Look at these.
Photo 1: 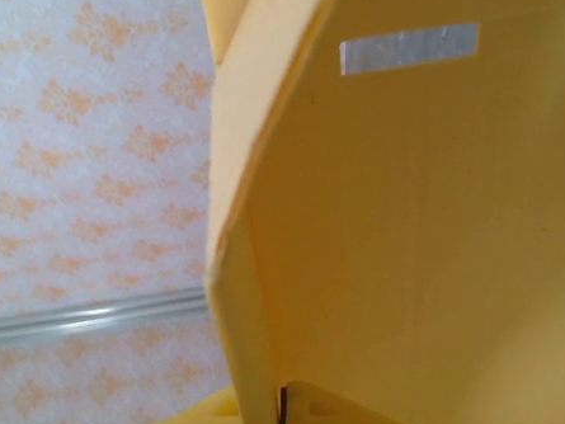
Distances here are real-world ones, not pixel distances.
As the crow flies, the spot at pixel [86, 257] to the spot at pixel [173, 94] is 33.1 cm.
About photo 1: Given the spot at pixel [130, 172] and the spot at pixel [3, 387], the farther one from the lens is the spot at pixel [3, 387].
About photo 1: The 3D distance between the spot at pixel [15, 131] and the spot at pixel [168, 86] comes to 17.1 cm.
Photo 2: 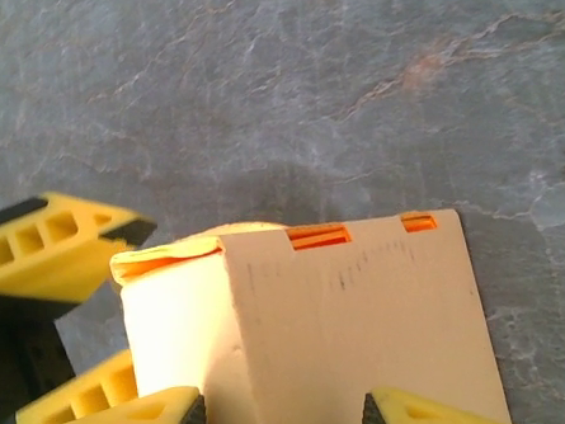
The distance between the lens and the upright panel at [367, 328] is 11.3 cm.
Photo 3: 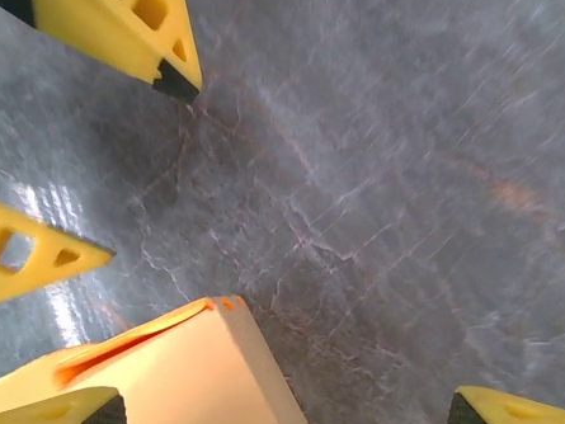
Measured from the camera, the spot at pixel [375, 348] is 20.9 cm away.
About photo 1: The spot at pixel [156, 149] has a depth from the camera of 57.1 cm.
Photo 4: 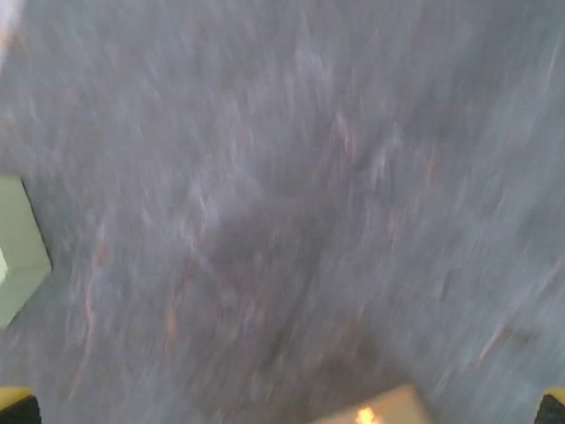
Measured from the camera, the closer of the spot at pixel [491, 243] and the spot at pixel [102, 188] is the spot at pixel [491, 243].
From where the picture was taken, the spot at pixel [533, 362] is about 20.5 cm away.
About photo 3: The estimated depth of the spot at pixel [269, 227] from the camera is 21.9 cm.
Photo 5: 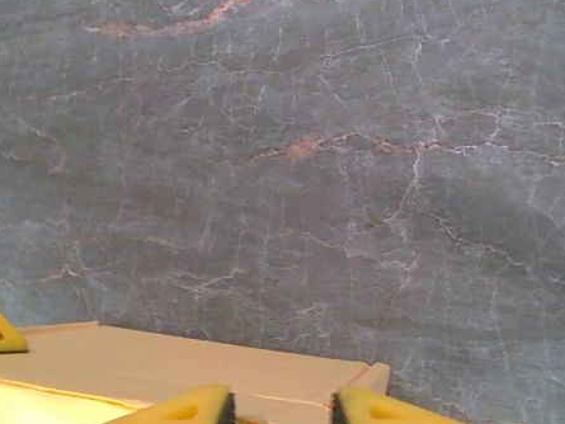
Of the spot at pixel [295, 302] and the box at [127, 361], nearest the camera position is the box at [127, 361].
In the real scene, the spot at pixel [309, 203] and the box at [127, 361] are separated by 12.0 cm, point to point.
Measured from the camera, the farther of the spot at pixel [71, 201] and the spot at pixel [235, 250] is the spot at pixel [71, 201].
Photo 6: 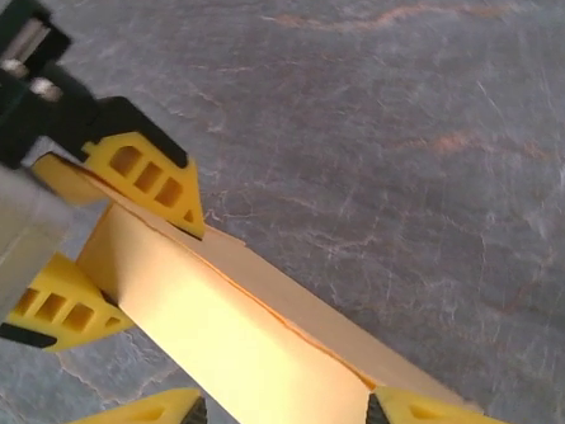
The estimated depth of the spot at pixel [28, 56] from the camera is 15.5 cm.
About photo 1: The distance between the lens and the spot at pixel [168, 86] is 50.2 cm.
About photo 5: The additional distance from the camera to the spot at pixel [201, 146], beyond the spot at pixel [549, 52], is 4.2 cm.
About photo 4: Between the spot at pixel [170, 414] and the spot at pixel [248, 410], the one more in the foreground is the spot at pixel [248, 410].
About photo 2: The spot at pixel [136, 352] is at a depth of 10.9 cm.
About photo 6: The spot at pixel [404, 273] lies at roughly 26.1 cm from the camera.
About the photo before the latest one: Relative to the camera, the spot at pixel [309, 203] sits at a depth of 25.6 cm.
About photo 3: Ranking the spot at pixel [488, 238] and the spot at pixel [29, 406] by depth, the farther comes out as the spot at pixel [488, 238].
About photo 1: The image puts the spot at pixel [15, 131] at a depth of 52.1 cm.
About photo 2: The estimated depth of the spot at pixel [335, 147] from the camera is 19.1 cm.
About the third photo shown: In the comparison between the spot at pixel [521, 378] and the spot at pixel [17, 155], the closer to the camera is the spot at pixel [521, 378].
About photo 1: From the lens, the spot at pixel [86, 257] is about 72.3 cm away.
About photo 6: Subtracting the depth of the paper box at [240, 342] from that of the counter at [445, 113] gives 13.5 cm.
